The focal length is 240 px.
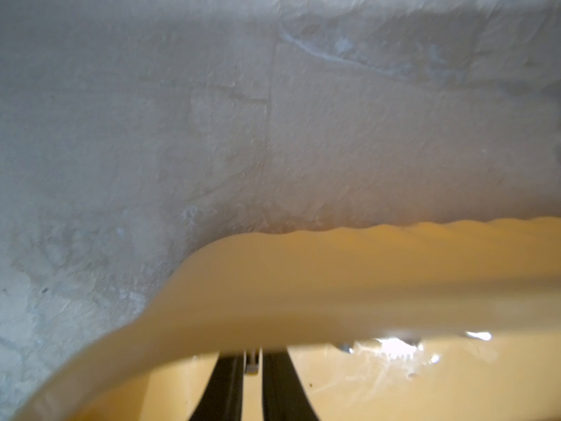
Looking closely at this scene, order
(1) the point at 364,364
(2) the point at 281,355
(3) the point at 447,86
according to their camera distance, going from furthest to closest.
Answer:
(1) the point at 364,364 → (3) the point at 447,86 → (2) the point at 281,355

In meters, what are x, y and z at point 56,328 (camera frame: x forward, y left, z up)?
(0.092, 0.096, -0.047)

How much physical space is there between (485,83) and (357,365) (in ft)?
0.375

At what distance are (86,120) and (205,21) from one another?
5.1 cm

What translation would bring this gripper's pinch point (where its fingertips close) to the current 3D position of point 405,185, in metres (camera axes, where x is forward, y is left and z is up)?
(0.000, -0.057, 0.058)

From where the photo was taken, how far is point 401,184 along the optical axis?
9.6 centimetres

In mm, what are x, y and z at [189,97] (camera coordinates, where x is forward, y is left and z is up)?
(78, 32, 37)

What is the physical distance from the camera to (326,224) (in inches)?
3.80

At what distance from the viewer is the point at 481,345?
113 mm

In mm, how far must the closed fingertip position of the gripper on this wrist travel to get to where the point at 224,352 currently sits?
37

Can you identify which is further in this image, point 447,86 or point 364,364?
point 364,364

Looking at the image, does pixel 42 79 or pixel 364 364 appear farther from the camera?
pixel 364 364

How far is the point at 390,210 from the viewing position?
99 millimetres

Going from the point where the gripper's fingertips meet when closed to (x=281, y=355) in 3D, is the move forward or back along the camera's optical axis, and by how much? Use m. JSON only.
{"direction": "back", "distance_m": 0.029}

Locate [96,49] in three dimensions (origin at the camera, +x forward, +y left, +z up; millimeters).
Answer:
(71, 61, 50)

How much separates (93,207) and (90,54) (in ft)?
0.162

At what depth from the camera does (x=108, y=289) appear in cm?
9.1

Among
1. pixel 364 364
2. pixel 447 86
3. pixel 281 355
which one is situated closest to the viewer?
pixel 281 355

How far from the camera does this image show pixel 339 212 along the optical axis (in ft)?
0.316

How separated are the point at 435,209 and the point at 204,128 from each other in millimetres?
94

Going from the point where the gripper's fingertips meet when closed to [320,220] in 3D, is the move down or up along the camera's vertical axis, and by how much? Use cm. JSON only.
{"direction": "up", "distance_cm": 4.4}

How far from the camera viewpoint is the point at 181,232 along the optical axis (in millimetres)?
90

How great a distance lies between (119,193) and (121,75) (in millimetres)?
38

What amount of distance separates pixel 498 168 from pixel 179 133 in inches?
4.72

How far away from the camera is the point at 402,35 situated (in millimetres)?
82

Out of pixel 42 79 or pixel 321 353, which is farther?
pixel 321 353

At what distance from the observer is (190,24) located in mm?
73
